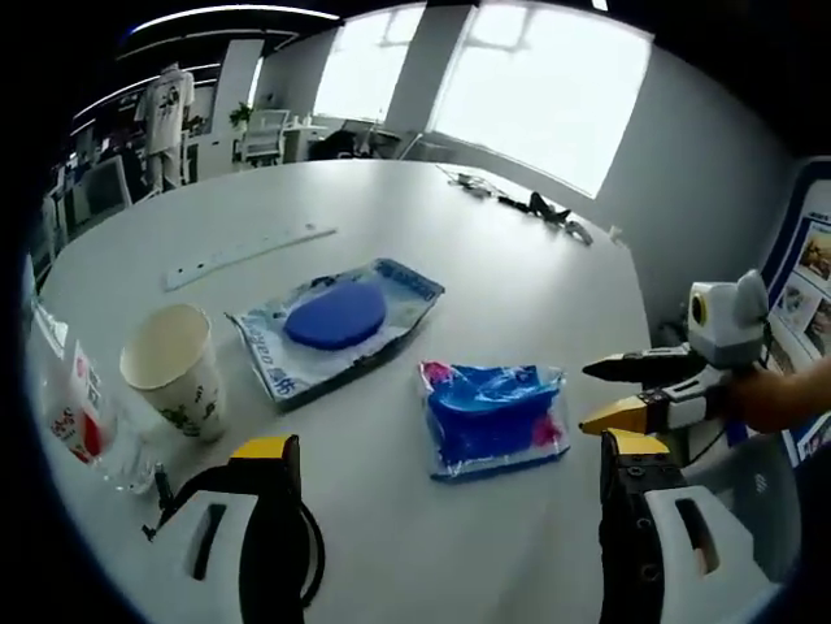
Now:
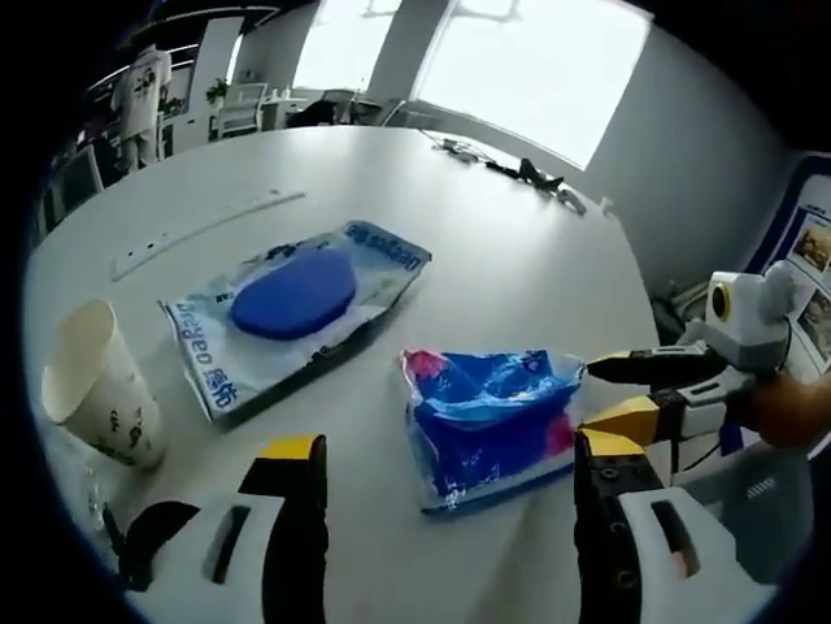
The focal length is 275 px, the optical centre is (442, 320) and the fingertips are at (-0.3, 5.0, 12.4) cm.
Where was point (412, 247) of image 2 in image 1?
[429, 282]
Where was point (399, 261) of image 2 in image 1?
[419, 293]
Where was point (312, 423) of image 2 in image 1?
[350, 411]
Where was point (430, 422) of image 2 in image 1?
[440, 409]
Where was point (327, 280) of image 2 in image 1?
[362, 306]
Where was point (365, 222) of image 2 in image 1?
[390, 260]
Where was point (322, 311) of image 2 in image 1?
[359, 330]
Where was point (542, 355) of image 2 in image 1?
[532, 369]
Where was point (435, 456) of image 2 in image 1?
[442, 436]
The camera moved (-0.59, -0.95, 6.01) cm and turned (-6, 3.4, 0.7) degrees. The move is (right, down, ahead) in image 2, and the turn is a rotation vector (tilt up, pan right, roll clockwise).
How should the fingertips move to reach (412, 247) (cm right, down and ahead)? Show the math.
Match in image 1: (429, 282)
Lens distortion: small
Without the rotation = (429, 282) rotated by (6, -3.4, -0.7) degrees = (411, 252)
Disparity in y = 252 − 247 = 5 px, too small to triangulate
Depth by eye ≈ 24.3 cm
Right of the camera ≈ -2.7 cm
Down from the camera ≈ -6.6 cm
Offset = (right, down, depth) − fingertips = (-2.7, -6.6, 24.3) − (-0.3, 5.0, 12.4) = (-2.4, -11.6, 11.9) cm
Would the fingertips close on that exact spot? no
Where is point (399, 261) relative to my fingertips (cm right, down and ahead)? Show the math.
Match in image 1: (419, 293)
Lens distortion: small
Without the rotation = (419, 293) rotated by (6, -3.4, -0.7) degrees = (401, 264)
Disparity in y = 264 − 261 = 3 px, too small to triangulate
Depth by eye ≈ 24.0 cm
Right of the camera = (x − centre x) × depth ÷ focal length = (399 − 442) × 24.0 ÷ 275 = -3.8 cm
Down from the camera = (y − centre y) × depth ÷ focal length = (261 − 320) × 24.0 ÷ 275 = -5.1 cm
Offset = (right, down, depth) − fingertips = (-3.8, -5.1, 24.0) − (-0.3, 5.0, 12.4) = (-3.5, -10.1, 11.6) cm
Would the fingertips close on that exact spot? no
